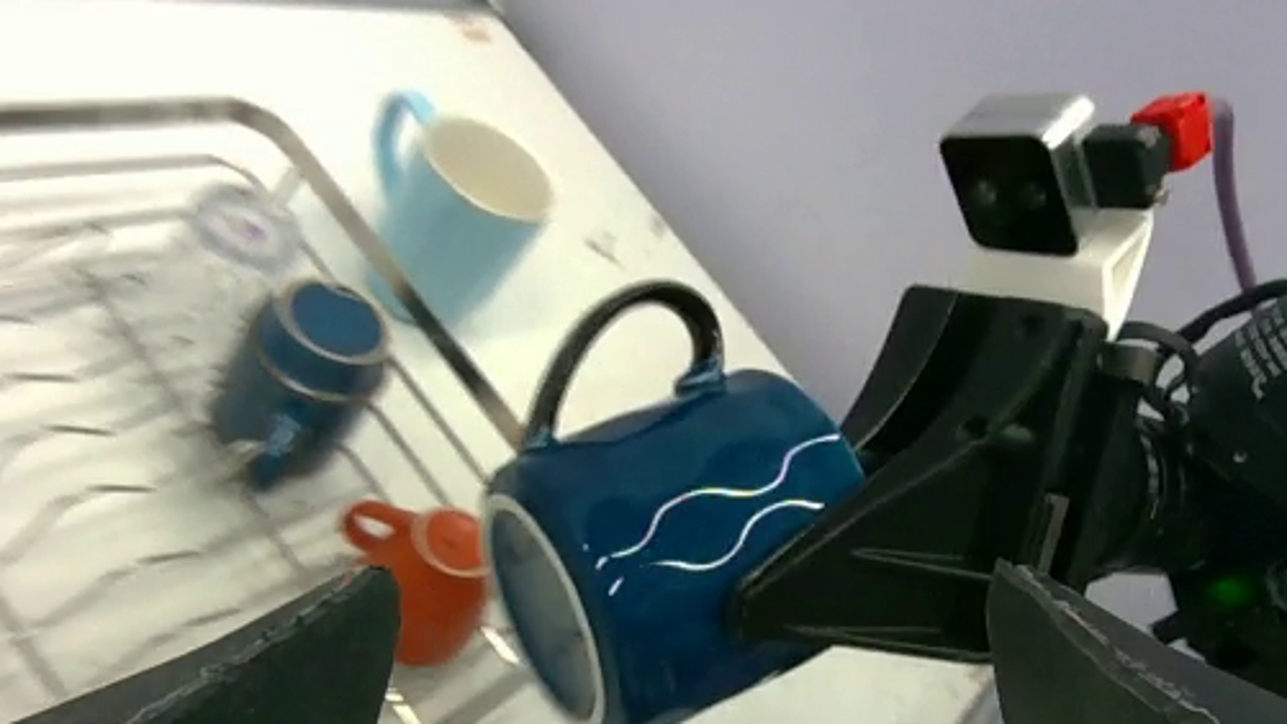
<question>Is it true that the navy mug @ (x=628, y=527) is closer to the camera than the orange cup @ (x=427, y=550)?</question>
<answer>Yes</answer>
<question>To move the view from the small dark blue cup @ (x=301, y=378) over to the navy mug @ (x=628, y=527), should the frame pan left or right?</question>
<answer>Right</answer>
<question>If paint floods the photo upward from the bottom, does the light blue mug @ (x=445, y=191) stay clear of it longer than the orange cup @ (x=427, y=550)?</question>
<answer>Yes</answer>
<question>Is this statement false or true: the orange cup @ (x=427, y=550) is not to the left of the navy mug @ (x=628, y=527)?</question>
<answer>False</answer>
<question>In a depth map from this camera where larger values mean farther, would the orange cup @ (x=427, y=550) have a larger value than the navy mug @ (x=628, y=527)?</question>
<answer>Yes</answer>
